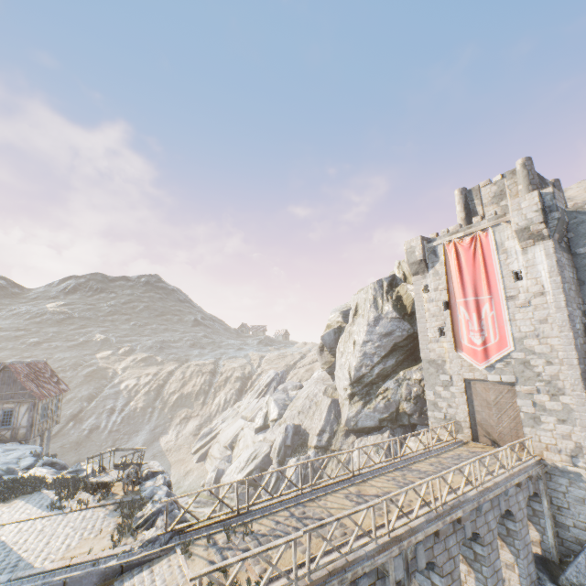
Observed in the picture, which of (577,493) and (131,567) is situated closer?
(131,567)

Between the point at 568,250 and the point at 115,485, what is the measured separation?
2814 centimetres

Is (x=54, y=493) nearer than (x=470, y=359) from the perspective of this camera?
Yes

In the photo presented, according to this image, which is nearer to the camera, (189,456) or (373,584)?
(373,584)

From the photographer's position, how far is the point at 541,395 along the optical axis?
1619 cm

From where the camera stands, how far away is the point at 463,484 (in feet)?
39.6

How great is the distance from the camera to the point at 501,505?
13.3 m

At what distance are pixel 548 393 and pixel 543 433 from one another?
2.22m

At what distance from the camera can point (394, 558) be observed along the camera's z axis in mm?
9422

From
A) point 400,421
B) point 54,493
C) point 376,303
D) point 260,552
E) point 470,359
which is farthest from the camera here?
point 376,303

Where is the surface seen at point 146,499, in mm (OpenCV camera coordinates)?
(-6489, 9117, 12938)

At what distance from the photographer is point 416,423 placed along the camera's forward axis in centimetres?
2377

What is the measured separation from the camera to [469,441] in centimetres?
1914

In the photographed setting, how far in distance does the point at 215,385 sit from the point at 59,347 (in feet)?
141

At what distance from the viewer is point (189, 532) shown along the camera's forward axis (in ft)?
33.2

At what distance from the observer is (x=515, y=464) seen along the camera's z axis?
47.7ft

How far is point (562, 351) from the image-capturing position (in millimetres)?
15555

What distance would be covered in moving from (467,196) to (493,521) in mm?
23430

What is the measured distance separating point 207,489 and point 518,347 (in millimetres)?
18134

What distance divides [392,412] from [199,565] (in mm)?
19919

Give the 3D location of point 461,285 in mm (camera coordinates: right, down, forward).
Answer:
(11558, -532, 20047)

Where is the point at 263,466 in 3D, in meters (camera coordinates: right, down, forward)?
(-3.10, 18.07, 30.52)

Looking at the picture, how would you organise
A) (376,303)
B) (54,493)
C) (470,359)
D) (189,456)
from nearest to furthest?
(54,493)
(470,359)
(376,303)
(189,456)
